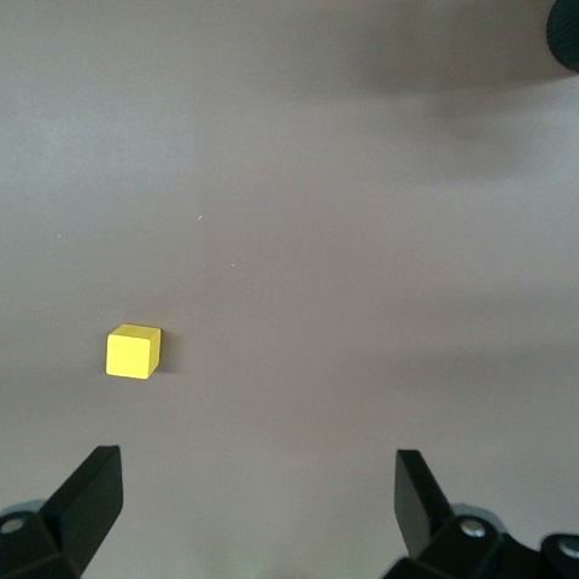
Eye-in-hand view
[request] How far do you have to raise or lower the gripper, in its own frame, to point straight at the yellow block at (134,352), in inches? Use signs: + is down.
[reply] 2.1
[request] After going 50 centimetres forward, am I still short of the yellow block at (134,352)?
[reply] no
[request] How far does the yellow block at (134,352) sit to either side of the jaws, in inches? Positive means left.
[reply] 6.7
